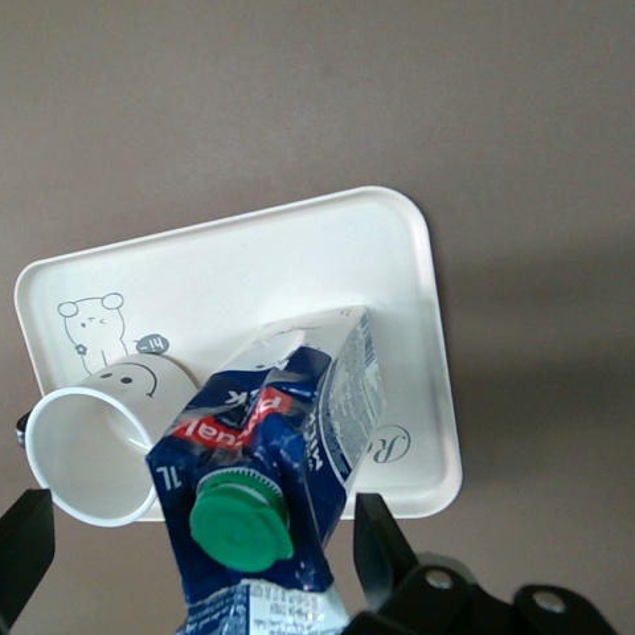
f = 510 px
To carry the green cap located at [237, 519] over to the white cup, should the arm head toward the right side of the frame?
no
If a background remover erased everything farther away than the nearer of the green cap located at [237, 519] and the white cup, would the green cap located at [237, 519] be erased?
no
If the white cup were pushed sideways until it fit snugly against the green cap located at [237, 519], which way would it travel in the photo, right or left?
right
